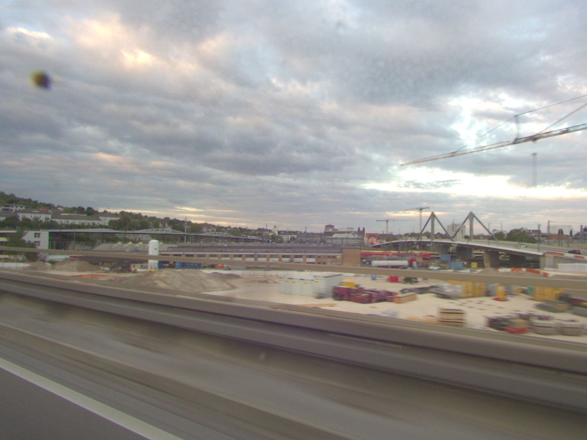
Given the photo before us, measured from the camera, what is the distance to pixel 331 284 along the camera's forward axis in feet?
205

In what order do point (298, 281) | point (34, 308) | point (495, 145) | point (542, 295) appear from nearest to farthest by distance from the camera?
1. point (34, 308)
2. point (542, 295)
3. point (298, 281)
4. point (495, 145)

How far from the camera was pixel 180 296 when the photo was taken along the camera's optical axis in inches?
2211

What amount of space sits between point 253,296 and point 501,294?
38895 millimetres

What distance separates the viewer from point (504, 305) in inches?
1873

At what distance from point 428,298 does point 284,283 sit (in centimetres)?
2537

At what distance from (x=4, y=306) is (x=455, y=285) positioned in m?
56.2

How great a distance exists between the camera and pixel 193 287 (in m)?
64.3

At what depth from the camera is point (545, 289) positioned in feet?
164

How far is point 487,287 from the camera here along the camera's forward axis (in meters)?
54.5

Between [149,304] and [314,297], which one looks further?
[314,297]

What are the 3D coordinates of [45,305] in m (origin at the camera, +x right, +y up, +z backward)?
(-4.05, -1.35, -6.19)

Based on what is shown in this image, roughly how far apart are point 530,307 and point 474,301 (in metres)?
7.08

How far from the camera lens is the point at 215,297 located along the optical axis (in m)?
58.7

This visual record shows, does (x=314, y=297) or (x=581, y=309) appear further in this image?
(x=314, y=297)

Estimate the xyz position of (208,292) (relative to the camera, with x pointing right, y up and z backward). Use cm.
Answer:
(-1433, -1183, -6195)

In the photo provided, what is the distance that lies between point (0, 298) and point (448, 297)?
54091mm

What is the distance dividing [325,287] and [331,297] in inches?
79.4

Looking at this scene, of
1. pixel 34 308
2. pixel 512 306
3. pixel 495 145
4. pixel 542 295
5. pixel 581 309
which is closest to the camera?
pixel 34 308

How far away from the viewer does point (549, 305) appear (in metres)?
43.1

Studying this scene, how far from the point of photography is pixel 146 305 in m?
50.7

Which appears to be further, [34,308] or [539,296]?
[539,296]

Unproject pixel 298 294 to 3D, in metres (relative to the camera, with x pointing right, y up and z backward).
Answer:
(0.86, -12.75, -64.01)
